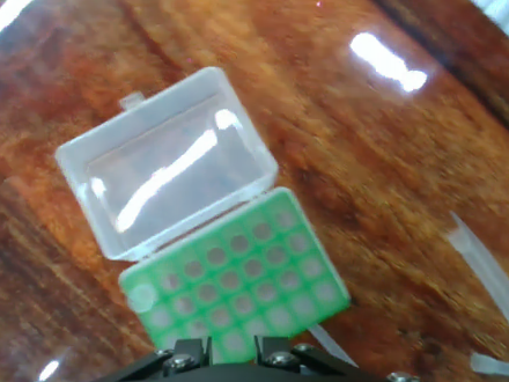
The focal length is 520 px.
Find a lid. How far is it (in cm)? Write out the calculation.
Pixel: (166, 166)
Edge pixels: (84, 210), (249, 119)
Apparent size = √((249 - 84)² + (210 - 119)²) = 188 px
Actual size ≈ 16.4 cm
Depth = focal length · actual size / apparent size = 520 · 16.4 / 188 = 45.4 cm
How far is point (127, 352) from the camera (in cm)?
45.9
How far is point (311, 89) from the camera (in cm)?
45.8
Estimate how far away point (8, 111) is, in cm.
45.5
